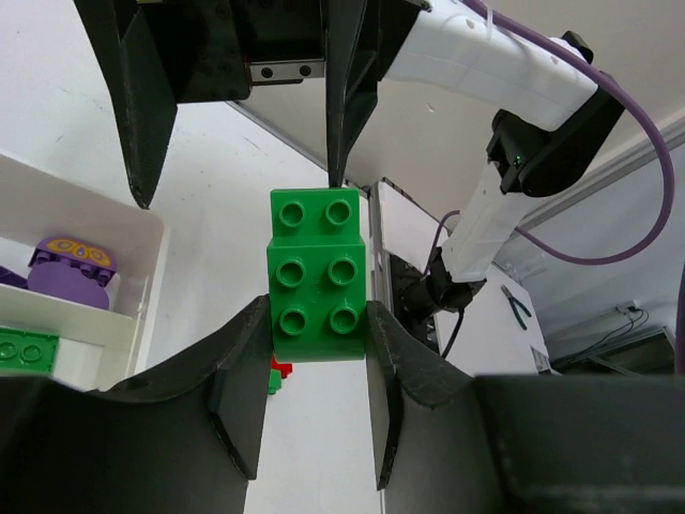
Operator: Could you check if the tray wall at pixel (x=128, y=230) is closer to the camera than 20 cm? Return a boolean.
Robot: False
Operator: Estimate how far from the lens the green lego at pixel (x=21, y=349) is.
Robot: Close to 31.3 cm.
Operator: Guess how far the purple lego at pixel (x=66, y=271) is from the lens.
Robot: It's about 34.4 cm away.
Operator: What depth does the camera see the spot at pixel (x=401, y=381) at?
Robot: It's roughly 7.6 cm from the lens.
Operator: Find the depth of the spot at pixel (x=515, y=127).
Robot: That's 42.3 cm.
